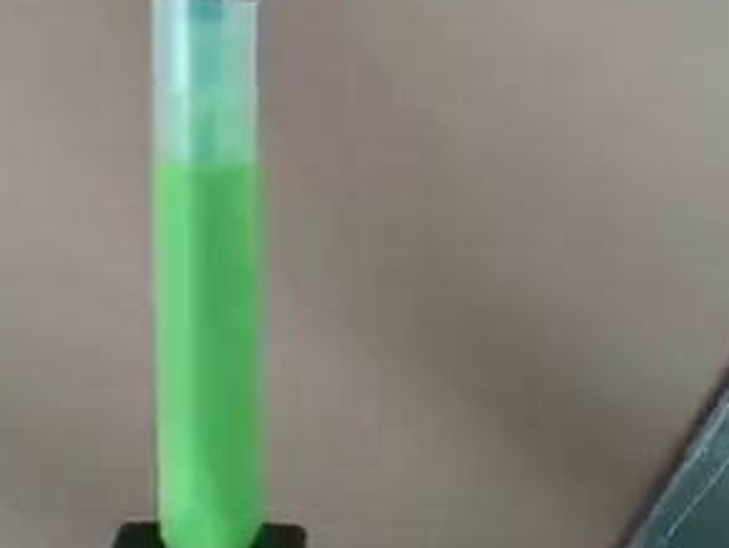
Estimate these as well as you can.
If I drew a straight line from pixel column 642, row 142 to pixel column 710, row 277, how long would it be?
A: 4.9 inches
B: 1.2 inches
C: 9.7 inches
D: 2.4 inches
D

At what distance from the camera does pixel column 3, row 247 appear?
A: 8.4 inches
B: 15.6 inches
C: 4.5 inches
B

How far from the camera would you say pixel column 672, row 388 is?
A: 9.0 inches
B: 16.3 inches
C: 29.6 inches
B

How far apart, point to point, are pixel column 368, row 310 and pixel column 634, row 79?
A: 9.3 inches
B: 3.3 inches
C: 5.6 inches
C

